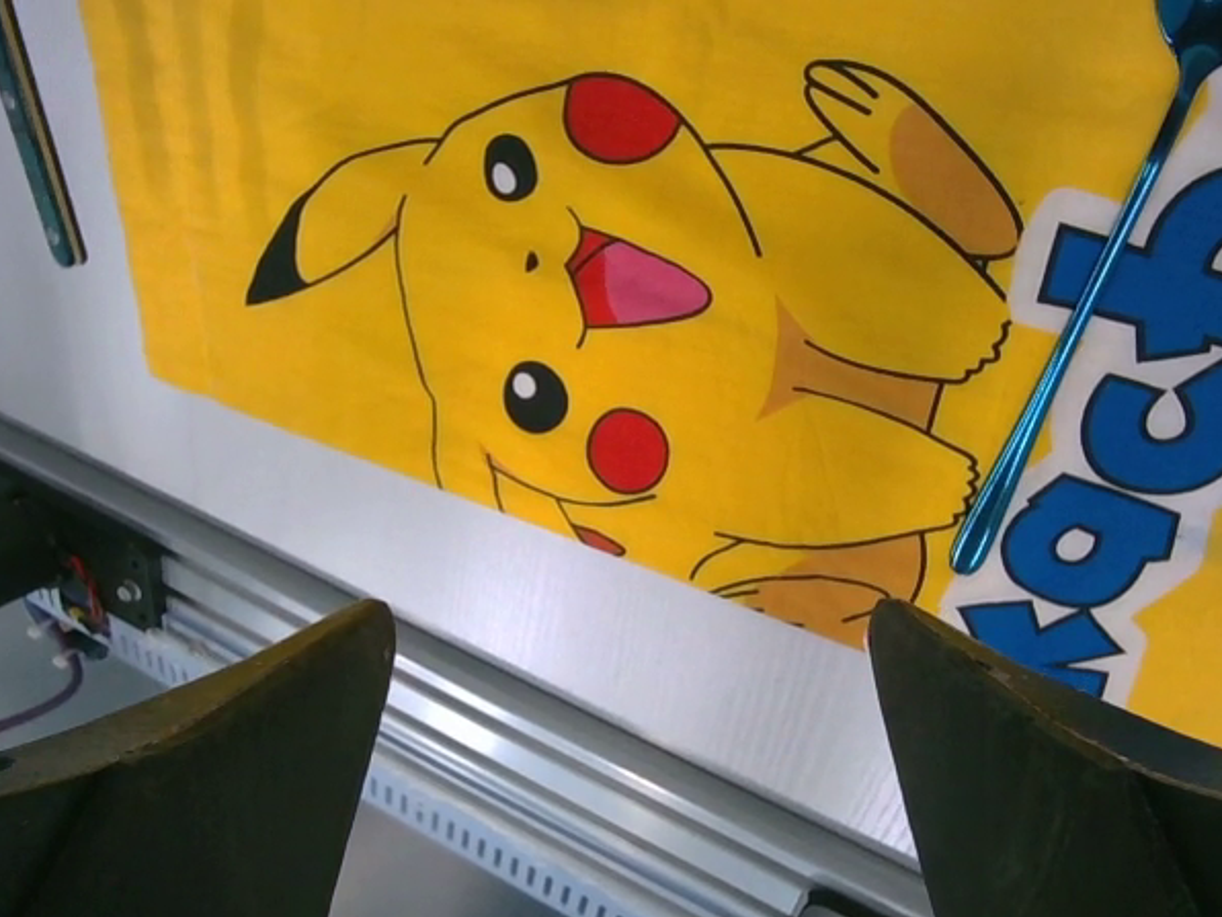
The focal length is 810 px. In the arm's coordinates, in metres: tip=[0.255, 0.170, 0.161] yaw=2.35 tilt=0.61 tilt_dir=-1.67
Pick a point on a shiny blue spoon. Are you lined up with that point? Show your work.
Shiny blue spoon: at (1071, 329)
Going straight down, the gripper lands at: (804, 404)
Offset right in the picture ≈ 0.075 m
Offset up in the picture ≈ 0.033 m
Picture right, in the arm's axes = (cos(yaw), sin(yaw)) = (cos(2.35), sin(2.35)) = (-0.703, 0.711)
Picture up, in the arm's axes = (-sin(yaw), cos(yaw)) = (-0.711, -0.703)
Move = offset right × picture right + offset up × picture up = 0.075 × (-0.703, 0.711) + 0.033 × (-0.711, -0.703) = (-0.076, 0.030) m
Target = tip + move = (0.255, 0.170) + (-0.076, 0.030) = (0.179, 0.200) m
Distance to move = √((-0.076)² + 0.030²) = 0.082 m
Lined up (within 0.02 m)? 0.082 ≥ 0.02, so no
